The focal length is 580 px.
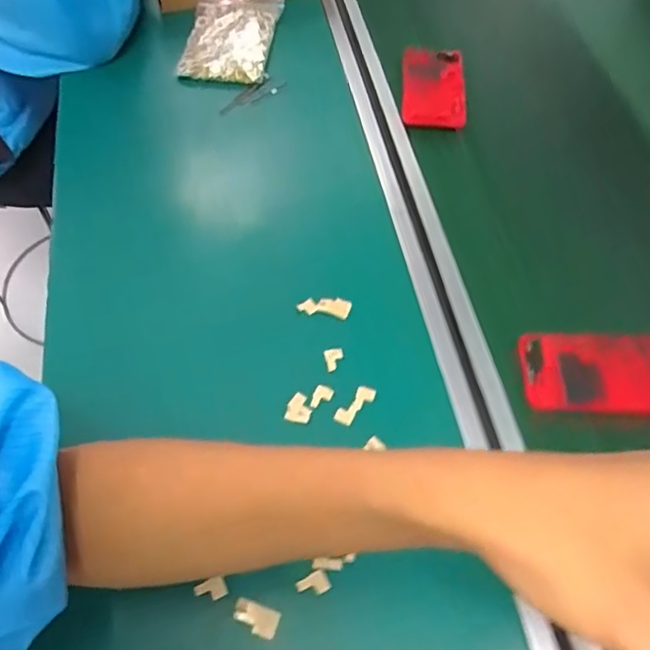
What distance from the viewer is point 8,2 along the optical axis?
57.1 cm

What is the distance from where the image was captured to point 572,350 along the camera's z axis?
45.3cm

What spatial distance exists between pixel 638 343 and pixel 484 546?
11.68 inches

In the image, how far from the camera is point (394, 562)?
37.4 cm

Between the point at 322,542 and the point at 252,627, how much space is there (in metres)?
0.12

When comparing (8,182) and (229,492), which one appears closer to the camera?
(229,492)

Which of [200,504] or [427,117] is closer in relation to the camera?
[200,504]

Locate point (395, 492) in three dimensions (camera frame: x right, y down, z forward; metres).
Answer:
(0.029, 0.069, 0.240)

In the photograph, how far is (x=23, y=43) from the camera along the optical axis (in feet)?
1.98

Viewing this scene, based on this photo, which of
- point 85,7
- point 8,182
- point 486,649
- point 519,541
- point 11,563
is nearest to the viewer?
point 519,541

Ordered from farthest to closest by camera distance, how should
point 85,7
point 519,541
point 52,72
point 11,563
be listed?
point 52,72 > point 85,7 > point 11,563 > point 519,541

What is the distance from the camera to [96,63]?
0.63 metres

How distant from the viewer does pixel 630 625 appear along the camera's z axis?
20.4cm

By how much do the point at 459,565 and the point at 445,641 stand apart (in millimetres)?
45

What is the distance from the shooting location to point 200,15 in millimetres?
672

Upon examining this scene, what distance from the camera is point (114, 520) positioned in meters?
0.29

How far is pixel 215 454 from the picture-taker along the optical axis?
0.29 meters

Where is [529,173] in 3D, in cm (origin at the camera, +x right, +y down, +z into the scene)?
(28.2, -20.9, 83.1)

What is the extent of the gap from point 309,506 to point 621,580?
12.1 centimetres

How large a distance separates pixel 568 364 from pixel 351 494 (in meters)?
0.27

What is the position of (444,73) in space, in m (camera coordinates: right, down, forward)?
(0.121, -0.259, 0.616)

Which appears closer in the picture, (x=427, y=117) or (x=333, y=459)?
(x=333, y=459)

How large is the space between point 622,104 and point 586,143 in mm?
59
